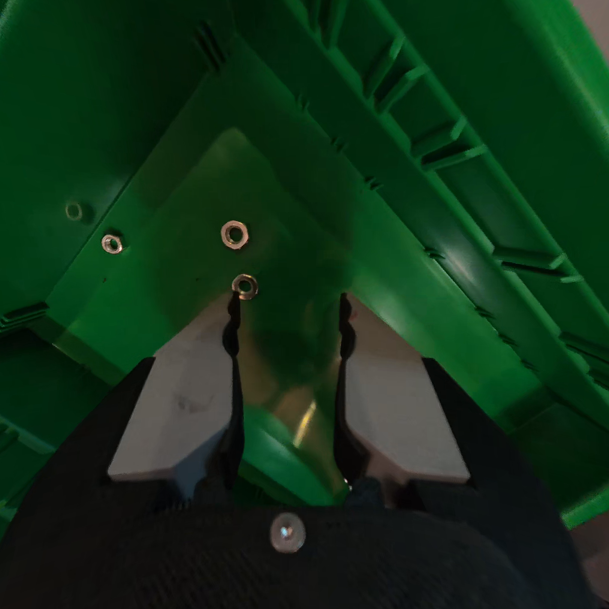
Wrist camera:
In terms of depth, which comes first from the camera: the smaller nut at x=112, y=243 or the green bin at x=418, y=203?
The green bin
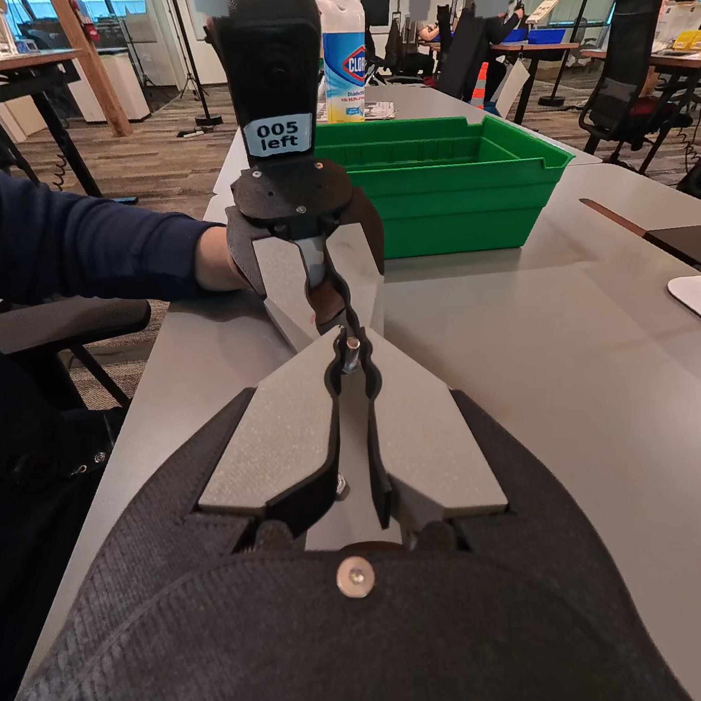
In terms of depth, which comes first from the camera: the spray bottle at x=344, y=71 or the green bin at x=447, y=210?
The green bin
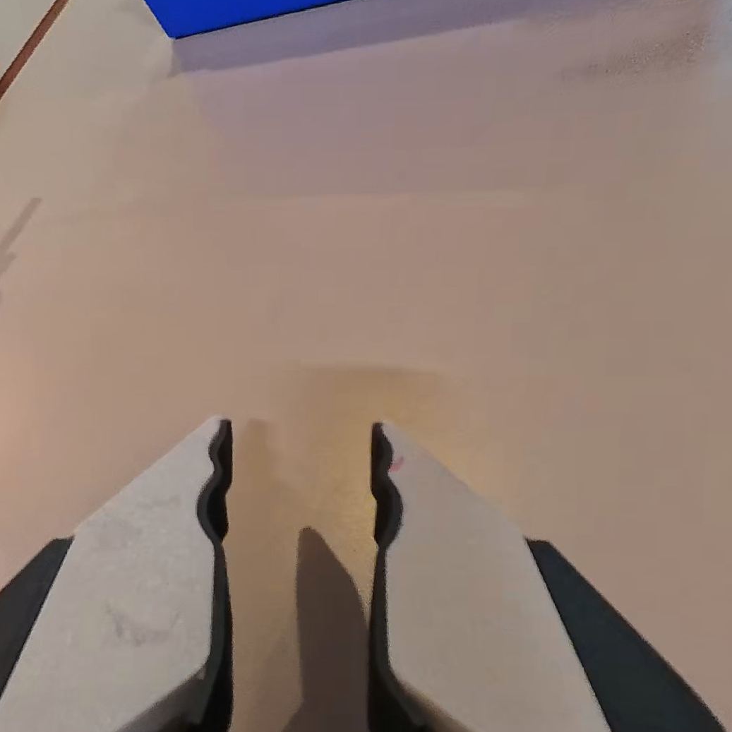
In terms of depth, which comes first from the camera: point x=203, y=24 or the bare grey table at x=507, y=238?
The bare grey table at x=507, y=238
